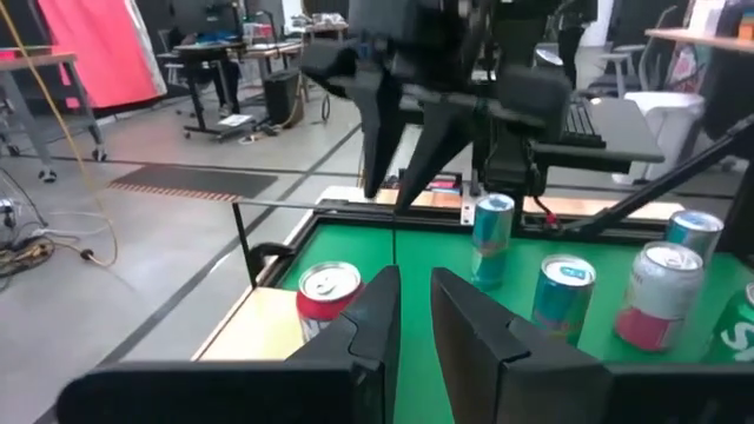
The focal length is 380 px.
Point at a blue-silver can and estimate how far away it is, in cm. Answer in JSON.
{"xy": [493, 211], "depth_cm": 51.3}
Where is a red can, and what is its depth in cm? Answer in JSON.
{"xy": [331, 284], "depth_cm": 34.2}
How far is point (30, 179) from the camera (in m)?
3.31
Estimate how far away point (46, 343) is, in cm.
164.5
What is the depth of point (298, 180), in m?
3.07
